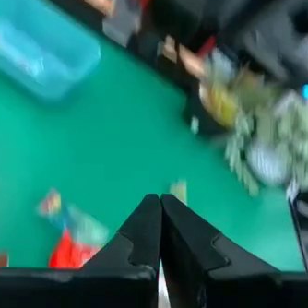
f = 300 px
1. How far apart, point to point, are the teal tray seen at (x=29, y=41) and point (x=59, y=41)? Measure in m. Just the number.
0.045
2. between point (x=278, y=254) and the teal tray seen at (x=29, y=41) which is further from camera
point (x=278, y=254)
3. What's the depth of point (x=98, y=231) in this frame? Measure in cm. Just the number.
30.3
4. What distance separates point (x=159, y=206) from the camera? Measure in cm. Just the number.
9.1
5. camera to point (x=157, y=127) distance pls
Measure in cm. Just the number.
46.9
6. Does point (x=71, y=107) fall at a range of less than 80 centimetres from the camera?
Yes
